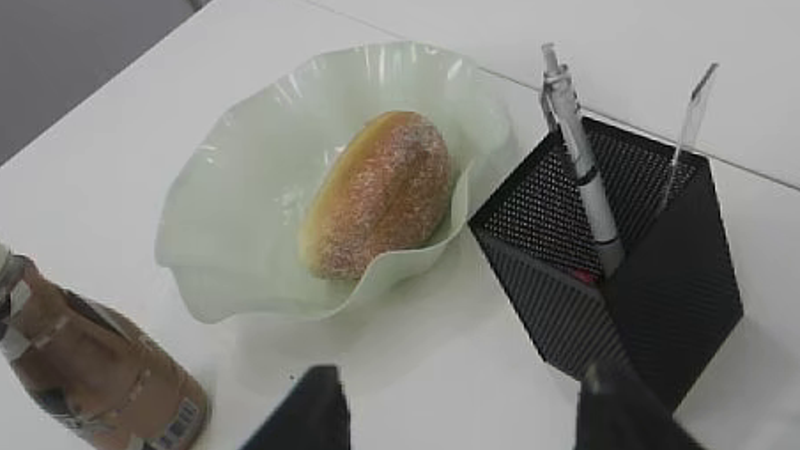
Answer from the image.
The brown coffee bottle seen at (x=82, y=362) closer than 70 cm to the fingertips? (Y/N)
Y

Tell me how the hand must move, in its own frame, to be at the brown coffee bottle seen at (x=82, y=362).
left 17.4 cm, down 16.6 cm, forward 25.1 cm

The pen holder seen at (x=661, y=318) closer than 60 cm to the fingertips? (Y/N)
Y

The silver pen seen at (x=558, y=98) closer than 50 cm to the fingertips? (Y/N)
Y

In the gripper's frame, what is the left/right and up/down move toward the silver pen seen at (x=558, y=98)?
right 4.7 cm, down 3.6 cm

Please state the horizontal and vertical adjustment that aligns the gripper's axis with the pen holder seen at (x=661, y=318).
right 8.5 cm, down 11.3 cm

